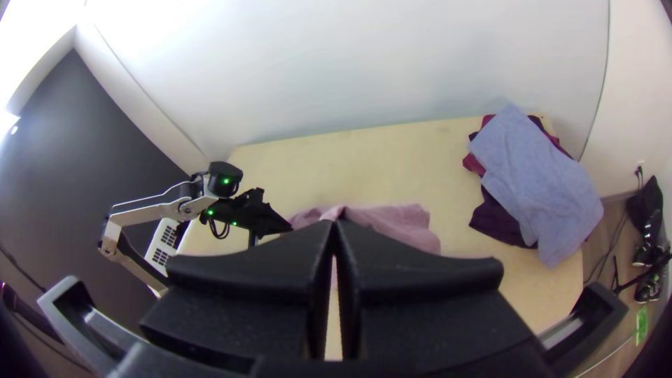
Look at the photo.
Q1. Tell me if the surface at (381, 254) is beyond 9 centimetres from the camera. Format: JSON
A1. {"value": false}

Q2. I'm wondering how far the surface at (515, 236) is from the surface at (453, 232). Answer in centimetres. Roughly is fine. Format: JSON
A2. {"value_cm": 13}

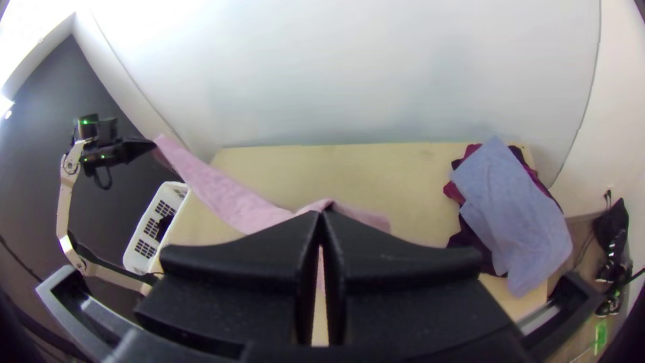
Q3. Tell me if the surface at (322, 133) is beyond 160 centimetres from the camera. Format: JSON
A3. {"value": false}

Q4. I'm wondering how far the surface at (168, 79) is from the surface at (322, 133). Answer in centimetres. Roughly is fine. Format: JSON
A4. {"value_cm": 73}

